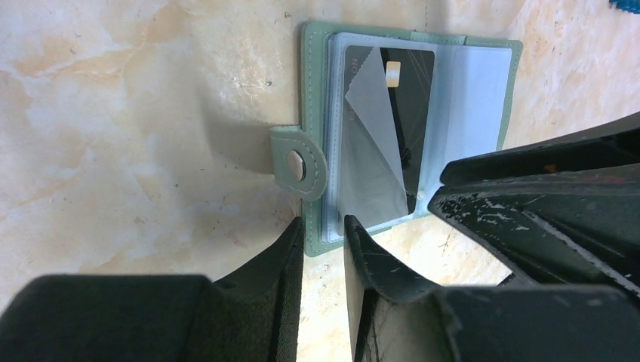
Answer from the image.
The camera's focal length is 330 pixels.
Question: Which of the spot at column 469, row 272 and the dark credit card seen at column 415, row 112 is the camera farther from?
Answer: the spot at column 469, row 272

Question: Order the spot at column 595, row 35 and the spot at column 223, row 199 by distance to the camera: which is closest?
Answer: the spot at column 223, row 199

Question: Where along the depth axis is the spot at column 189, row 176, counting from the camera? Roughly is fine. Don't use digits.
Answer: one hundred nineteen millimetres

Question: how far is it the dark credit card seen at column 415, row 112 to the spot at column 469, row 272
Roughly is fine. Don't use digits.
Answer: one hundred sixty-eight millimetres

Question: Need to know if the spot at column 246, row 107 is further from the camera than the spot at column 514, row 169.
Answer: nope

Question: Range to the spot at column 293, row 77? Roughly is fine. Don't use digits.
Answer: one hundred thirty-one millimetres

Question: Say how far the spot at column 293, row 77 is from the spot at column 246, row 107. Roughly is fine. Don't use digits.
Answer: twenty-three millimetres

